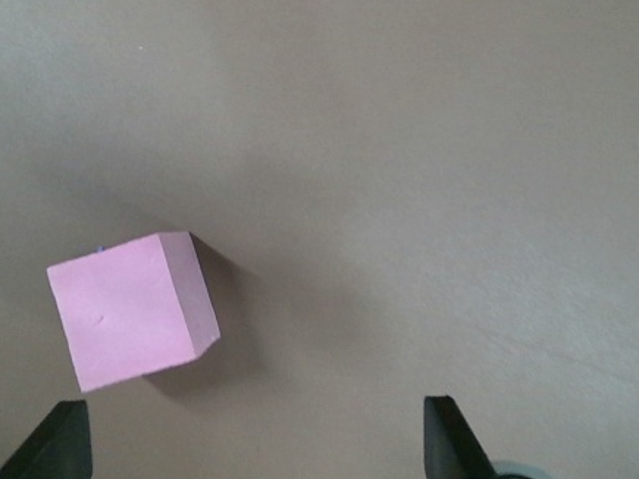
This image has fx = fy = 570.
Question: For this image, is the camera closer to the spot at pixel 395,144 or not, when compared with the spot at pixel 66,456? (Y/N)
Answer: N.

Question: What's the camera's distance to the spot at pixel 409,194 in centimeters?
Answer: 32.6 centimetres.

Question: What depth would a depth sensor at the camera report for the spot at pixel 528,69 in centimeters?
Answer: 32.3 centimetres.

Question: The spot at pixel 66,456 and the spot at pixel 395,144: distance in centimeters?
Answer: 24.2 centimetres.

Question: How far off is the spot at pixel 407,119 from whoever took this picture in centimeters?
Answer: 32.6 centimetres.

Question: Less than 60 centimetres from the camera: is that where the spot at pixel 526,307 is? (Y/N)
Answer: Y.

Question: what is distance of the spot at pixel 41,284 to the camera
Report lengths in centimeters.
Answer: 33.3 centimetres.

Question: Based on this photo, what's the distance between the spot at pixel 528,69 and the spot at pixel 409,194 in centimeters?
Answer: 9.9 centimetres.

